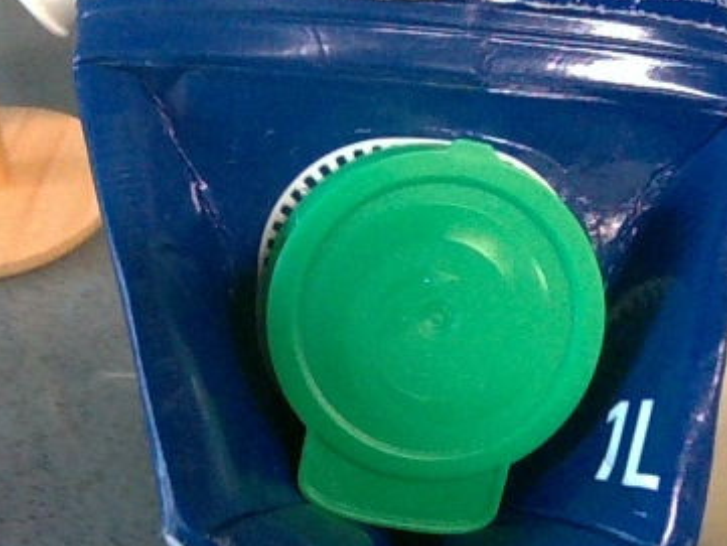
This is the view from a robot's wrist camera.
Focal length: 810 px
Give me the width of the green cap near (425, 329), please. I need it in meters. 0.03m.
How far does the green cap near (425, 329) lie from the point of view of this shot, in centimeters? 7cm.
